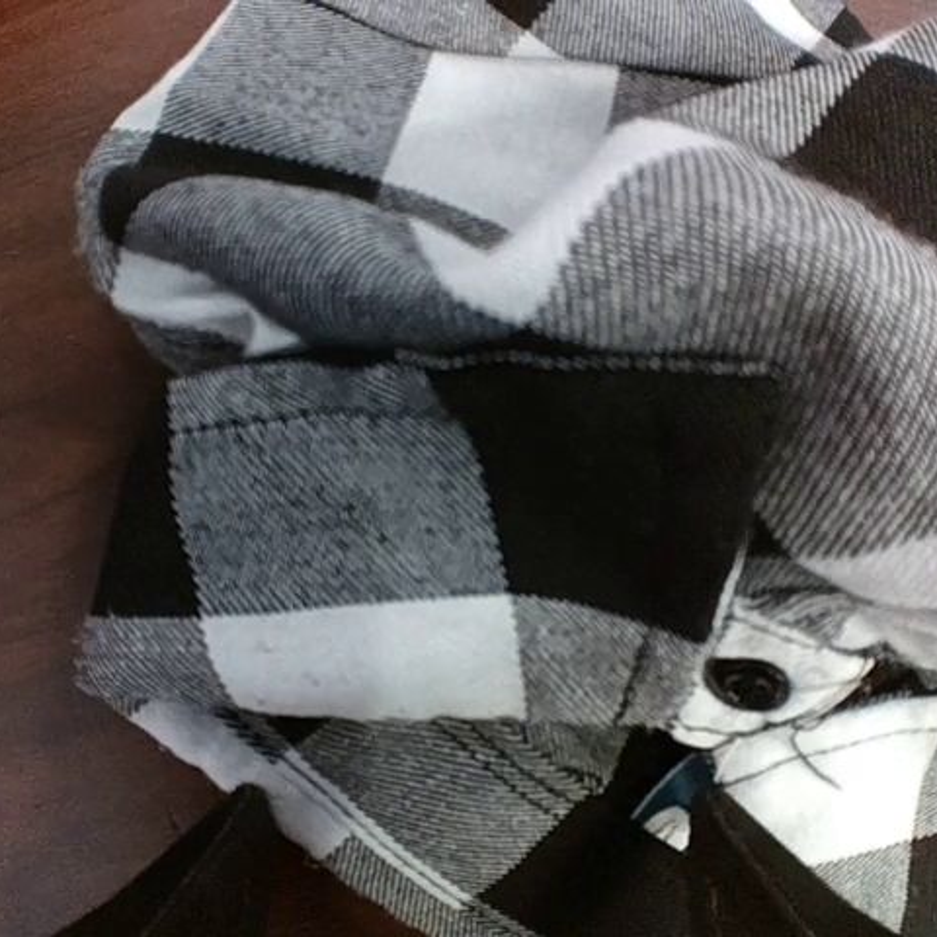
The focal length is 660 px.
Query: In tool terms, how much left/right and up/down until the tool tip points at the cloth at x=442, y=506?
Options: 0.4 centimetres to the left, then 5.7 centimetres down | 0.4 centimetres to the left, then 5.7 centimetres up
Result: 0.4 centimetres to the left, then 5.7 centimetres up
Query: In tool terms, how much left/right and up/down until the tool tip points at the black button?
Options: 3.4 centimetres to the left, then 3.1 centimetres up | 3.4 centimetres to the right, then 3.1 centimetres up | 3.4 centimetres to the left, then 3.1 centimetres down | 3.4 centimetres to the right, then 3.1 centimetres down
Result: 3.4 centimetres to the right, then 3.1 centimetres up
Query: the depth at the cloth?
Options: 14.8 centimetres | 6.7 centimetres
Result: 6.7 centimetres
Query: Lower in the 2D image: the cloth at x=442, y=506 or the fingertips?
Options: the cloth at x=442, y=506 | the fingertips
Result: the fingertips
